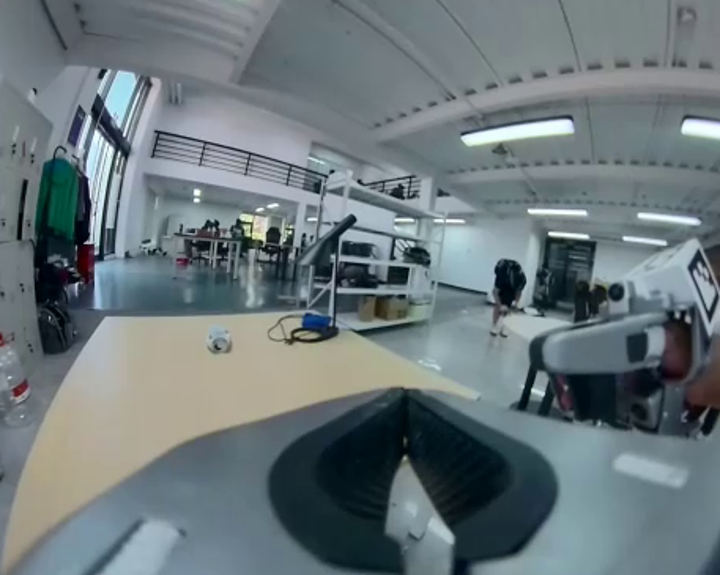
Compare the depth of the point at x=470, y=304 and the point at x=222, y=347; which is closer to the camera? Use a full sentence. The point at x=470, y=304 and the point at x=222, y=347 differ in depth, and the closer of them is the point at x=222, y=347.
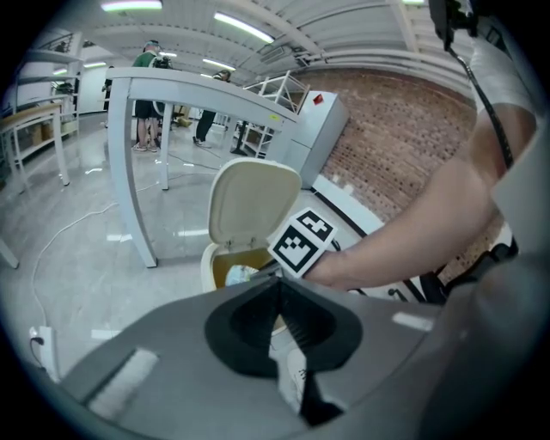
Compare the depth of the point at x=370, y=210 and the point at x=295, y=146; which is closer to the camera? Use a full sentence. The point at x=370, y=210 and the point at x=295, y=146 differ in depth, and the closer of them is the point at x=370, y=210.
